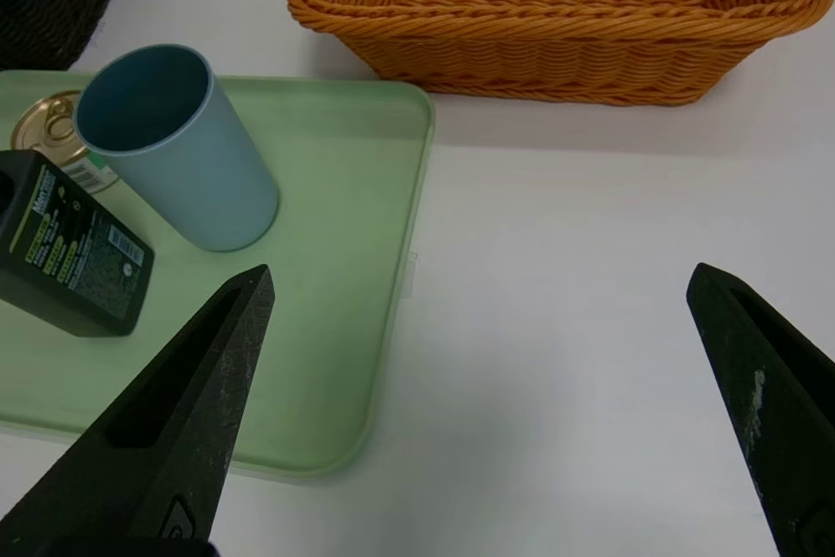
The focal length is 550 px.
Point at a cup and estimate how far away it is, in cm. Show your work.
Position in the image: (157, 122)
Edges: (141, 196), (229, 101)
Apparent span = sqrt((229 - 141)^2 + (196 - 101)^2) = 129 px
True span ≈ 6.6 cm
Depth = focal length * true span / apparent span = 550 * 6.6 / 129 = 28.1 cm
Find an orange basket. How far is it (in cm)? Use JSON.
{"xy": [585, 51], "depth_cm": 30.9}
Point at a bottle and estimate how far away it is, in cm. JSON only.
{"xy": [30, 242], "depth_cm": 25.6}
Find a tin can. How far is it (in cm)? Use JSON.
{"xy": [45, 135], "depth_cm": 36.3}
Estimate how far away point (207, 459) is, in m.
0.085
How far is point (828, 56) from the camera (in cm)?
35.9
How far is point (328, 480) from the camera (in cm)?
28.3
